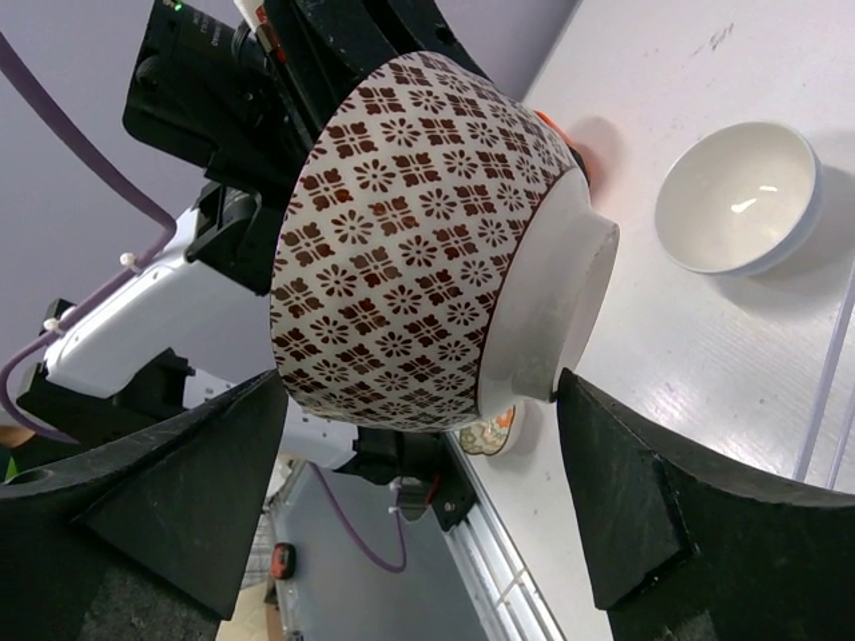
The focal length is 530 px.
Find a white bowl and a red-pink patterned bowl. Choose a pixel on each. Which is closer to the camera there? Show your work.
White bowl: at (742, 199), depth: about 41.6 cm
Red-pink patterned bowl: at (428, 241), depth: about 11.1 cm
Compare the depths: 11.1 < 41.6
Closer to the camera: red-pink patterned bowl
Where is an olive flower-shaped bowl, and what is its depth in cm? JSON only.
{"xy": [488, 433], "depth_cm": 59.6}
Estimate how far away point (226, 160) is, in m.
0.275
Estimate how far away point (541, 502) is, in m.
0.544
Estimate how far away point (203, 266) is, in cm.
33.1
